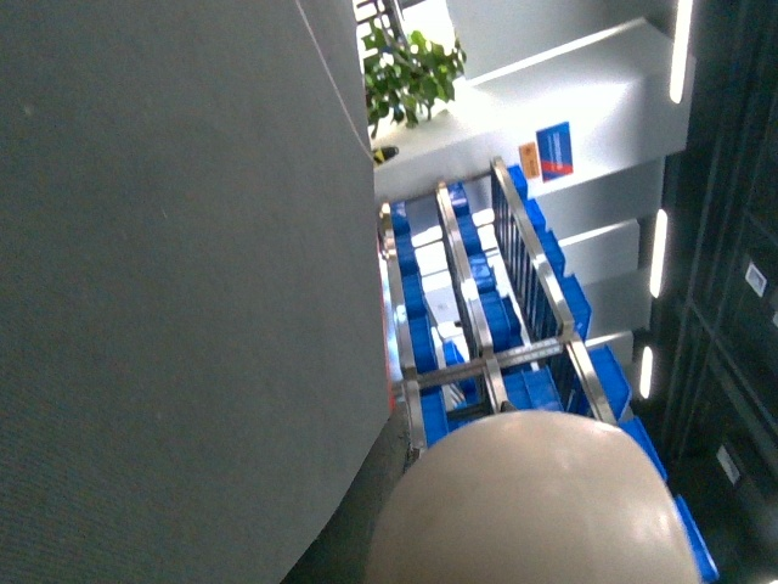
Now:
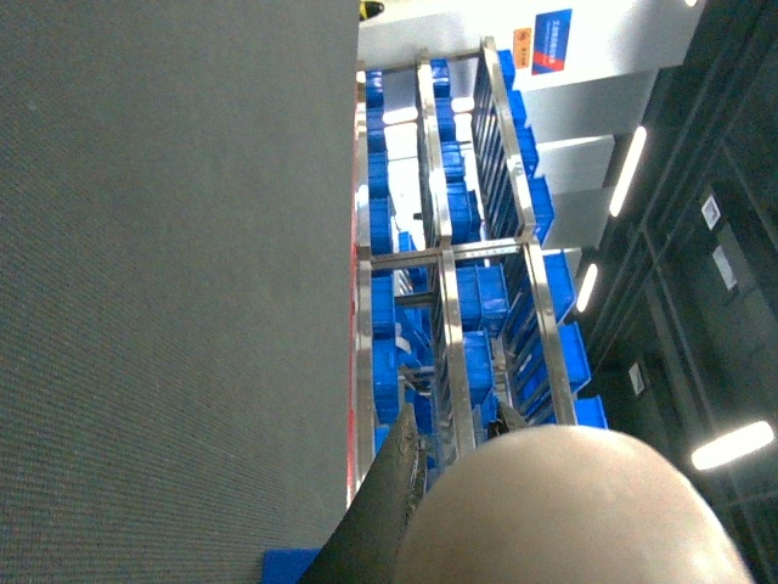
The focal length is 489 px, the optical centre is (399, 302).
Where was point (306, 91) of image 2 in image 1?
[334, 284]
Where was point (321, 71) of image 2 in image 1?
[345, 259]
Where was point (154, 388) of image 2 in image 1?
out of view
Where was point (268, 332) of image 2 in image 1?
[319, 514]
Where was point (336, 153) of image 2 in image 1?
[365, 322]
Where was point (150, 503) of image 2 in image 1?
out of view
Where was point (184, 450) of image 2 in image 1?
out of view
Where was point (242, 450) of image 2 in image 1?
out of view
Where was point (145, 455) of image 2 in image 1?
out of view
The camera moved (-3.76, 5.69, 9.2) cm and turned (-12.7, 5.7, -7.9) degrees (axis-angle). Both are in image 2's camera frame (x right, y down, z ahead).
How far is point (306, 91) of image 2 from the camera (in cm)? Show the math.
Match in image 1: (334, 284)
Lens distortion: small
With the camera's turn undone = (334, 284) rotated by (12.7, -5.7, 7.9) degrees = (291, 159)
Shift in y = 159 - 91 = 68 px
Pixels from centre = 159 - 302 = -143 px
Depth = (focal length · move down - pixels from centre · move ahead) / shift = (489 · 5.69 - (-143) · 9.2) / 68 = (2782.41 - (-1315.6)) / 68 = 4098.01 / 68 = 60.3 cm
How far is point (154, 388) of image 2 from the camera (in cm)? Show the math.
Match in image 1: out of view, so can't triangulate
Depth by eye ≈ 23.6 cm
